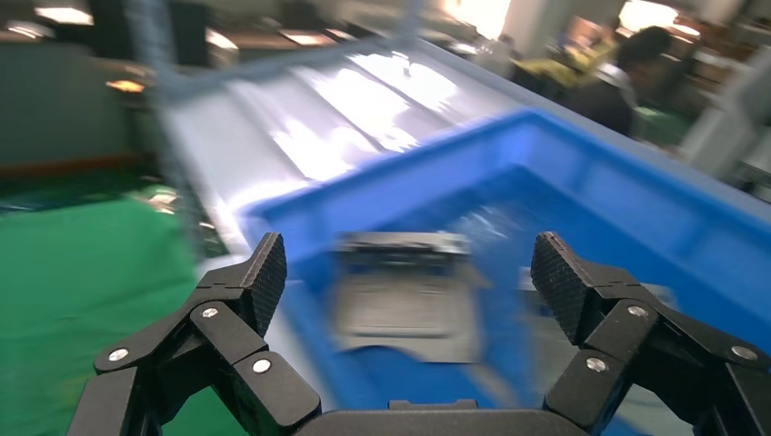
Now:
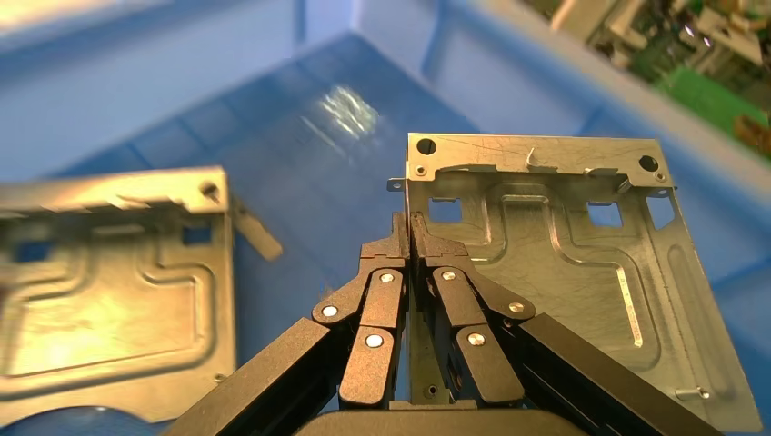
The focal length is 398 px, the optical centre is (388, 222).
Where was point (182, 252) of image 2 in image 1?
[432, 278]
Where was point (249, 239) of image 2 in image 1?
[470, 277]
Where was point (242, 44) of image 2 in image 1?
[459, 170]
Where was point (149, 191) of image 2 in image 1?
[423, 240]
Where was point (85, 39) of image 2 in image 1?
[397, 165]
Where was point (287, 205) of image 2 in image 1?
[488, 260]
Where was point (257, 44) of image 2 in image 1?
[466, 171]
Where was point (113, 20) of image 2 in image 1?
[410, 157]
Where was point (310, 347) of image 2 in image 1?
on the gripper
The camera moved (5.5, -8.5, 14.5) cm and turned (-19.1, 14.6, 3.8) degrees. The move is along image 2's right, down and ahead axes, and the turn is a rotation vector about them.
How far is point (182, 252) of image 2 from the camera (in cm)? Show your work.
Same point in image 1: (432, 278)
Lens distortion: small
Corrected for the turn = (432, 278) rotated by (19.1, -14.6, -3.8) degrees = (328, 144)
Shift in x = 328 - 182 = 146 px
Pixels from centre = 328 - 388 = -60 px
Depth = (focal length × move right - pixels from centre × move ahead) / shift = (398 × 5.5 - (-60) × 14.5) / 146 = (2189 - (-870)) / 146 = 3059 / 146 = 21.0 cm
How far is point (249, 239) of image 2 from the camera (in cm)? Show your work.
Same point in image 1: (470, 277)
Lens distortion: small
Corrected for the turn = (470, 277) rotated by (19.1, -14.6, -3.8) degrees = (366, 140)
Shift in x = 366 - 249 = 117 px
Pixels from centre = 366 - 388 = -22 px
Depth = (focal length × move right - pixels from centre × move ahead) / shift = (398 × 5.5 - (-22) × 14.5) / 117 = (2189 - (-319)) / 117 = 2508 / 117 = 21.4 cm
